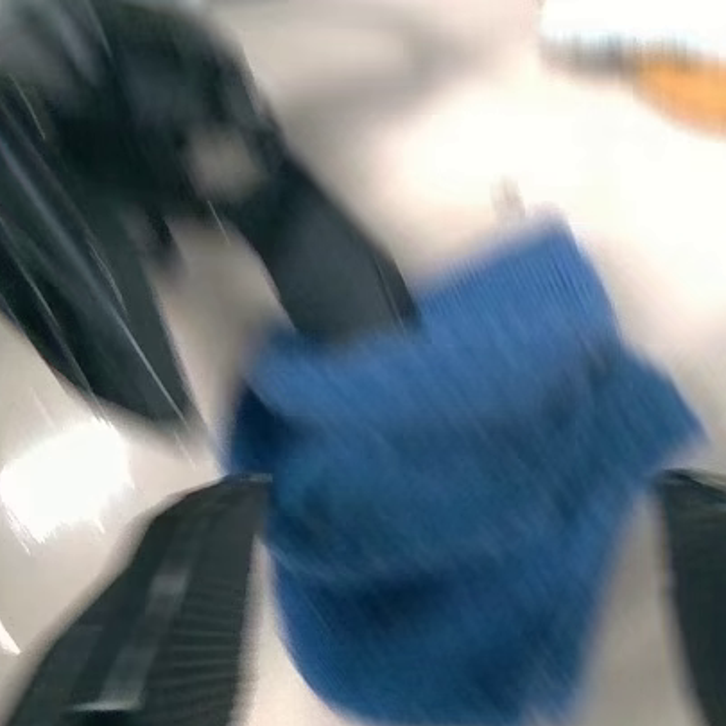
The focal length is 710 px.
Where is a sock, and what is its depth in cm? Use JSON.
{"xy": [459, 520], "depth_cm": 14.1}
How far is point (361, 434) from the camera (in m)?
0.152
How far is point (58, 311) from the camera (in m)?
0.127
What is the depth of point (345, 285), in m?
0.168
